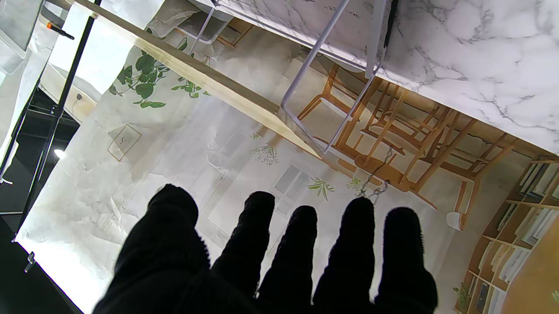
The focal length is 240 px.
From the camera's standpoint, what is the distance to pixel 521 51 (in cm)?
22.3

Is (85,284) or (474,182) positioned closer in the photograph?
(474,182)

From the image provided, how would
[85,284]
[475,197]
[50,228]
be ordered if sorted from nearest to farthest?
[475,197] → [85,284] → [50,228]

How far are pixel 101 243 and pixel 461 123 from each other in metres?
1.228

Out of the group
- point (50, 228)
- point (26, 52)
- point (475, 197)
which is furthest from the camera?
point (26, 52)

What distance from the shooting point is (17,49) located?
1.198m

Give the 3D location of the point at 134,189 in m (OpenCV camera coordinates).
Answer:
(-0.492, 0.080, 0.837)

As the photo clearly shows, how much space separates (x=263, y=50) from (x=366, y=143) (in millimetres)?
474

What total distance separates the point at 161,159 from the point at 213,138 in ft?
0.671

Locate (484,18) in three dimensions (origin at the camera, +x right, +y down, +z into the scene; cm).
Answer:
(19.3, -13.6, 21.4)

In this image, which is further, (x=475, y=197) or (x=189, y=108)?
(x=189, y=108)

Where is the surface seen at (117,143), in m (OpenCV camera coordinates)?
(-0.600, -0.088, 0.906)

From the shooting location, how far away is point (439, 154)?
0.711 meters

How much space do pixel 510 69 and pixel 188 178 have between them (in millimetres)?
776

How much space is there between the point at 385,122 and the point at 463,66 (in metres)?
0.468

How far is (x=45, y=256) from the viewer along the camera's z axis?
35.12 inches

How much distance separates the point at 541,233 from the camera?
0.597m

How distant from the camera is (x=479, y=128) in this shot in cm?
68.6

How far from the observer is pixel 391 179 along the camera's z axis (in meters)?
0.720

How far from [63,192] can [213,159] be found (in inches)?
25.38

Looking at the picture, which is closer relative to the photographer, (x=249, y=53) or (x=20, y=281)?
(x=249, y=53)

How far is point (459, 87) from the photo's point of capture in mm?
327

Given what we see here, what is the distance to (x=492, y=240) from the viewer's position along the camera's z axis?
0.637 m
